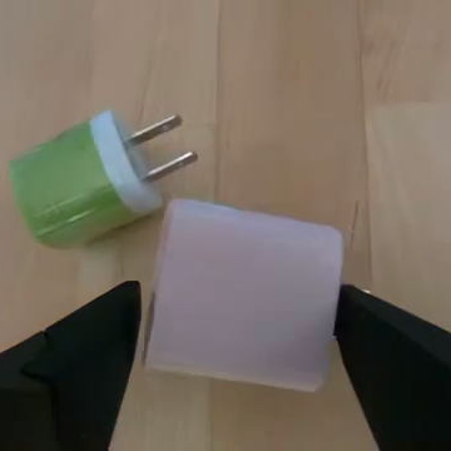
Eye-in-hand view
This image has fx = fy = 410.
Question: With y measured upward from the image's bottom edge, which of the block seen at (244, 291) or the glossy green plug comes first when sorting by y descending?
Answer: the glossy green plug

Question: With a horizontal ruler's zero at the left edge of the photo, which has the smaller reading, the glossy green plug or the block seen at (244, 291)?
Answer: the glossy green plug

Question: If the glossy green plug and the block seen at (244, 291) were accidentally swapped, on which side of the block seen at (244, 291) would the glossy green plug then be, left or right?
Answer: right

